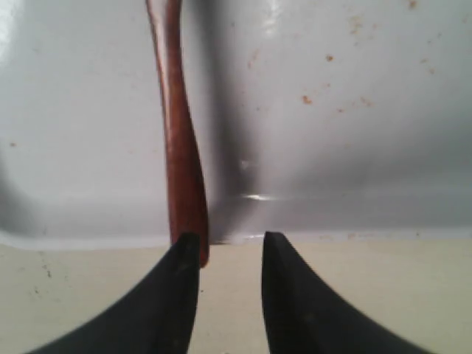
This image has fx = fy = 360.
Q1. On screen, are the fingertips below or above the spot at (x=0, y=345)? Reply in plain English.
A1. The fingertips appear above the spot at (x=0, y=345) in the picture.

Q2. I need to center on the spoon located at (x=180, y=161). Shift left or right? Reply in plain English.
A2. To bring the tool in line with the spoon located at (x=180, y=161), nudge it left.

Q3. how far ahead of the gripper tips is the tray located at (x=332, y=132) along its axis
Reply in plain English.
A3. Along where the gripper points, the separation between its tips and the tray located at (x=332, y=132) is 3.1 centimetres.

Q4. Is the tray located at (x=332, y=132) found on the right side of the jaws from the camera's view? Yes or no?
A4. yes

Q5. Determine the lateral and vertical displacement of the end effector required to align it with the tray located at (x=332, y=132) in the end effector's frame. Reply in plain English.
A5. The in-plane displacement from the gripper axis to the tray located at (x=332, y=132) amounts to 3.8 centimetres right and 3.4 centimetres up.

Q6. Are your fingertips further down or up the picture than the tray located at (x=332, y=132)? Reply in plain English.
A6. In the picture, the fingertips appear further down.

